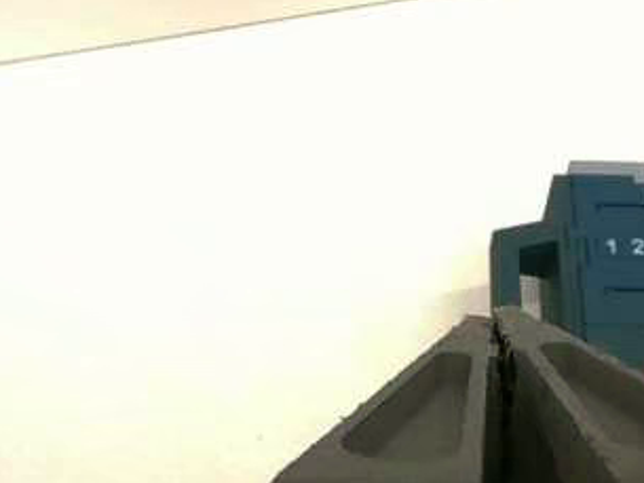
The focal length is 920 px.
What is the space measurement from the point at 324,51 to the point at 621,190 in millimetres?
282

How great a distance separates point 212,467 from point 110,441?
0.062 m

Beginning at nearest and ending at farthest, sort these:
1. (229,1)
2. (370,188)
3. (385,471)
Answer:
(385,471)
(370,188)
(229,1)

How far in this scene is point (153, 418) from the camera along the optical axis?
55.7cm

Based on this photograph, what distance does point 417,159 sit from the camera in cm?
64.5

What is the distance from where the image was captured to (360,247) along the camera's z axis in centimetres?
60.9

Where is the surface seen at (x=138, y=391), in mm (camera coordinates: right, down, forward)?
(-107, 89, 568)

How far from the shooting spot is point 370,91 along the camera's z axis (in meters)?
0.681

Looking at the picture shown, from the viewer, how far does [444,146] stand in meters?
0.649

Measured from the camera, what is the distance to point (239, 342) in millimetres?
579

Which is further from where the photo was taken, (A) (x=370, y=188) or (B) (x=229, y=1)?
(B) (x=229, y=1)

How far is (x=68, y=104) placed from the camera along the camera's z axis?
692 mm

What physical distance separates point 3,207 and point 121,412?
7.04 inches

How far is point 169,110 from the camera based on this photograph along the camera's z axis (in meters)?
0.683

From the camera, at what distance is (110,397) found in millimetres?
567

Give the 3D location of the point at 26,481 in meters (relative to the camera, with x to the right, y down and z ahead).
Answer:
(-0.163, 0.134, 0.544)

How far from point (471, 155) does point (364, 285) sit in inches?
5.09

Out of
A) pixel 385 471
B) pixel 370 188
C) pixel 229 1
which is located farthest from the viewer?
pixel 229 1

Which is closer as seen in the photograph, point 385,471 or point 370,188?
point 385,471

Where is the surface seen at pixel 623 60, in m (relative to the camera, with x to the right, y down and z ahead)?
(0.235, -0.141, 0.683)

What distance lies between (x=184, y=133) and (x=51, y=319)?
0.161 meters

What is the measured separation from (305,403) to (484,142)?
230 millimetres
